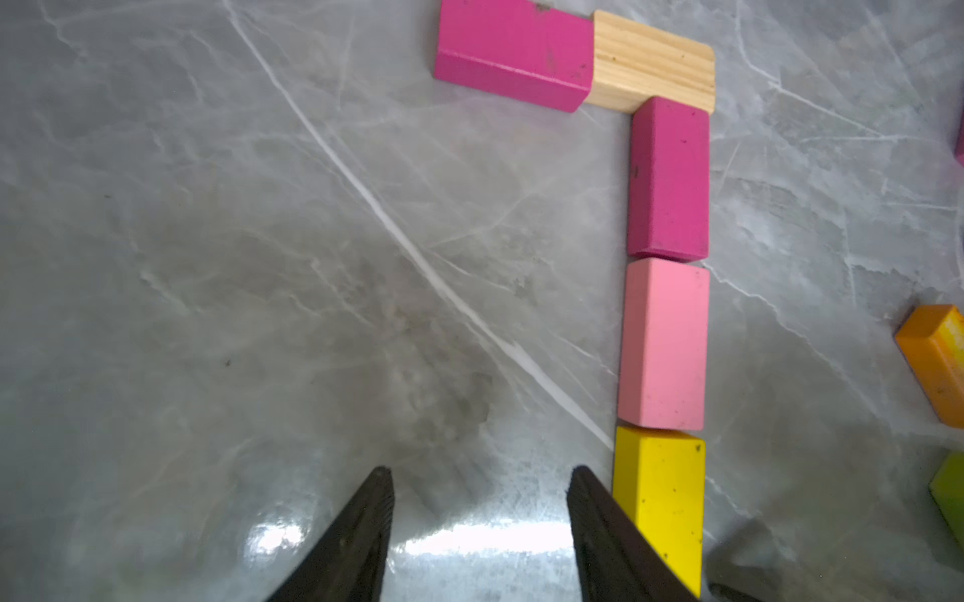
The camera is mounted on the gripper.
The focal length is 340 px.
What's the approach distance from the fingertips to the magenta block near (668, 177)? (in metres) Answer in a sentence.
Ignoring sideways offset, the magenta block near (668, 177) is ahead of the fingertips along the approach axis by 0.08 m.

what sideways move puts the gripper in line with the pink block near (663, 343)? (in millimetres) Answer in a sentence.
To be in line with the pink block near (663, 343), the fingertips should slide 71 mm right.

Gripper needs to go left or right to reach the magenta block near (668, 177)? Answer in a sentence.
To bring the tool in line with the magenta block near (668, 177), nudge it right.

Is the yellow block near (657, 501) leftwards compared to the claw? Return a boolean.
False

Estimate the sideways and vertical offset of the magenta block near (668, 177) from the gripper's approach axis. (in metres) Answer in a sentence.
In the end effector's frame, pointing the fingers straight at the magenta block near (668, 177) calls for a shift of 0.08 m right and 0.07 m up.

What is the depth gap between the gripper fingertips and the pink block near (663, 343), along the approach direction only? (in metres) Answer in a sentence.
In the gripper's forward direction, the gap from the tips to the pink block near (663, 343) measures 0.05 m.

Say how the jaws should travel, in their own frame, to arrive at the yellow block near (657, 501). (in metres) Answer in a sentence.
In the end effector's own frame, reaching the yellow block near (657, 501) takes a move of 0.07 m right, 0.03 m down and 0.02 m forward.

